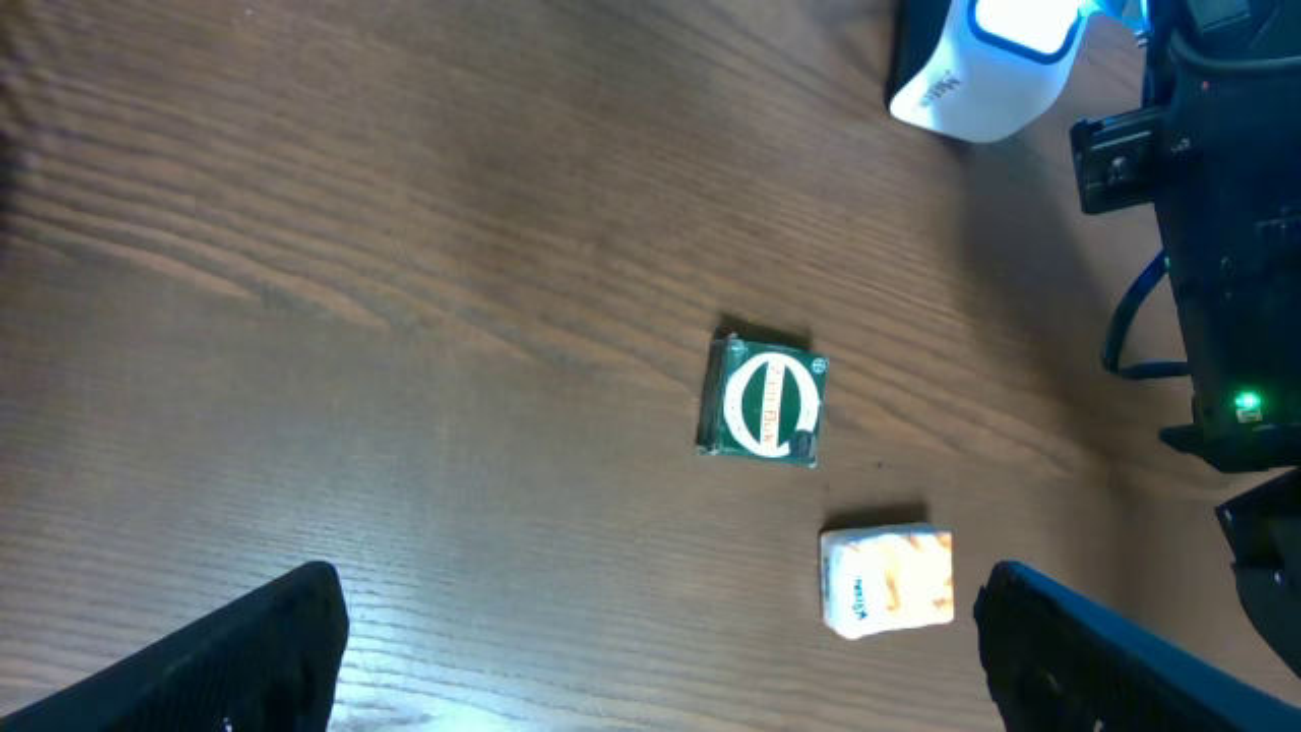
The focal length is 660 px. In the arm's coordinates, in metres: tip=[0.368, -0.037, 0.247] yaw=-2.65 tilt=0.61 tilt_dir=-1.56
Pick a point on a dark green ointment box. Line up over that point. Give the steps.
Dark green ointment box: pixel (765, 379)
Going straight down, the gripper lands at: (498, 470)
Error right in the picture ≈ 0.139 m
Error up in the picture ≈ 0.049 m
Picture right, in the arm's axes = (cos(yaw), sin(yaw)) = (cos(-2.65), sin(-2.65)) = (-0.882, -0.472)
Picture up, in the arm's axes = (-sin(yaw), cos(yaw)) = (0.472, -0.882)
Move = error right × picture right + error up × picture up = 0.139 × (-0.882, -0.472) + 0.049 × (0.472, -0.882) = (-0.099, -0.109) m
New position = tip + move = (0.368, -0.037) + (-0.099, -0.109) = (0.269, -0.146) m
Length of the move = √((-0.099)² + (-0.109)²) = 0.147 m
Lined up before the move (within 0.02 m)? 0.147 ≥ 0.02, so no
